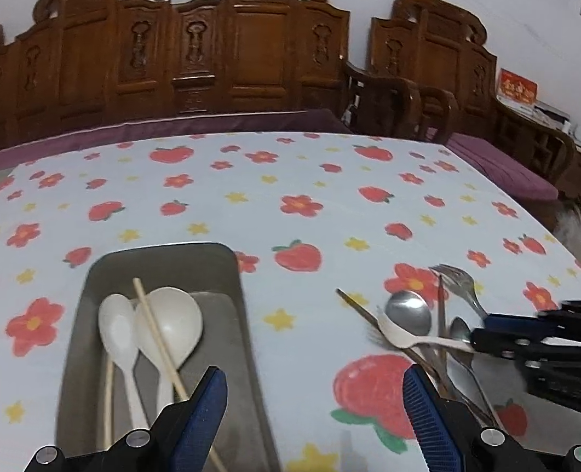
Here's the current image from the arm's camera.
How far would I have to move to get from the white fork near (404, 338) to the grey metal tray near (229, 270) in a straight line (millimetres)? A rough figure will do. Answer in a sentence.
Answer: Measured point to point, the white fork near (404, 338) and the grey metal tray near (229, 270) are 156 millimeters apart.
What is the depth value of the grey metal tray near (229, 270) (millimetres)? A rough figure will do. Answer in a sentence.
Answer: The grey metal tray near (229, 270) lies at roughly 271 millimeters from the camera.
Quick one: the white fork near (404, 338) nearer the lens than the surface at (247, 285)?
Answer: yes
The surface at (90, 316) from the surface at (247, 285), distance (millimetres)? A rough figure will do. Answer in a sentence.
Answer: The actual distance between the surface at (90, 316) and the surface at (247, 285) is close to 146 millimeters.
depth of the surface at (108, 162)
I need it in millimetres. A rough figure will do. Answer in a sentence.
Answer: The surface at (108, 162) appears at a camera distance of 538 millimeters.
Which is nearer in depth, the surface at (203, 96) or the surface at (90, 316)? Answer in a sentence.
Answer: Of the surface at (203, 96) and the surface at (90, 316), the lower depth value goes to the surface at (90, 316).
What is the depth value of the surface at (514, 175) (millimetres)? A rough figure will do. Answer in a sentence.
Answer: In camera coordinates, the surface at (514, 175) has a depth of 996 millimeters.
